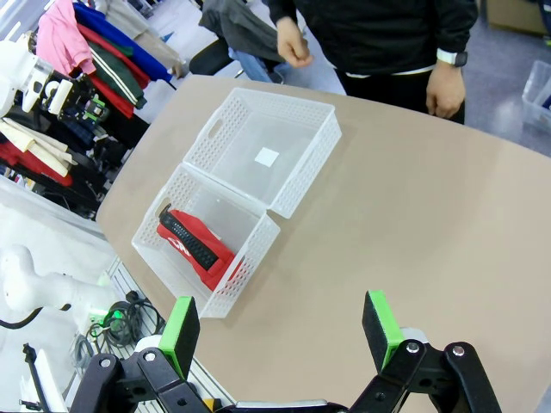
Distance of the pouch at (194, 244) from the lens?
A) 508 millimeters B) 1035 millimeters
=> A) 508 millimeters
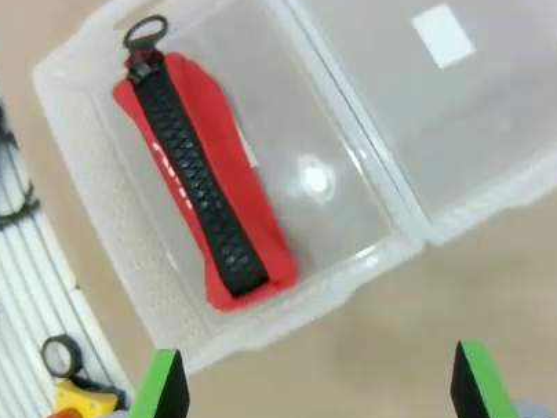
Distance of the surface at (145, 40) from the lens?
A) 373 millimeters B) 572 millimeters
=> A) 373 millimeters
